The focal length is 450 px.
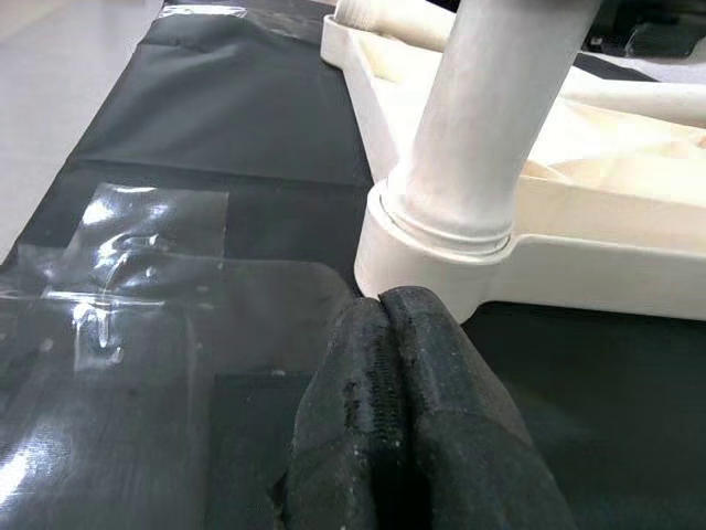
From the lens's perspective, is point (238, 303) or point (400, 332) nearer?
point (400, 332)

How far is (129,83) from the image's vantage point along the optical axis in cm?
30.5

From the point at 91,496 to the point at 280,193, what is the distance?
165 mm

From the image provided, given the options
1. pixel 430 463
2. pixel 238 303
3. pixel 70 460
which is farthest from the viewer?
pixel 238 303

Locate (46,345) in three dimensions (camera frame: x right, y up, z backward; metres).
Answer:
(-0.104, -0.028, -0.143)

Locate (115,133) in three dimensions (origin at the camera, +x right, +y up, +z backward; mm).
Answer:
(-143, 74, -254)

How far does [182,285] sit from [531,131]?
0.143 metres

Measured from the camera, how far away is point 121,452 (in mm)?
123

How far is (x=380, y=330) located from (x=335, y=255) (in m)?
0.137

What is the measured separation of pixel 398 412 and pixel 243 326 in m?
0.118

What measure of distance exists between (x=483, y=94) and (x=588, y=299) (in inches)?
4.73

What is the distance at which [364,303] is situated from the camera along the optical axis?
0.087 m

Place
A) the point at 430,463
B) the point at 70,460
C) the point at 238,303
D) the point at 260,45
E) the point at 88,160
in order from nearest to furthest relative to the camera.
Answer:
1. the point at 430,463
2. the point at 70,460
3. the point at 238,303
4. the point at 88,160
5. the point at 260,45

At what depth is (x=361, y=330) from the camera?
7.5cm

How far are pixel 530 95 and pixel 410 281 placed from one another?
7.5 centimetres

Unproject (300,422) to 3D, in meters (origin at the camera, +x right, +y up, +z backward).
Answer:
(-0.009, -0.025, -0.068)

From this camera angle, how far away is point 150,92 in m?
0.303

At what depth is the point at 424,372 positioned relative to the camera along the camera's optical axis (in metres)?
0.064

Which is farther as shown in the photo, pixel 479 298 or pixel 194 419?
pixel 479 298

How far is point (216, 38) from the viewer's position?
0.403m

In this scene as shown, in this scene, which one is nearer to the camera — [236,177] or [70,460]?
[70,460]

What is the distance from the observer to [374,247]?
17.8 cm

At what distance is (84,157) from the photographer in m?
0.229
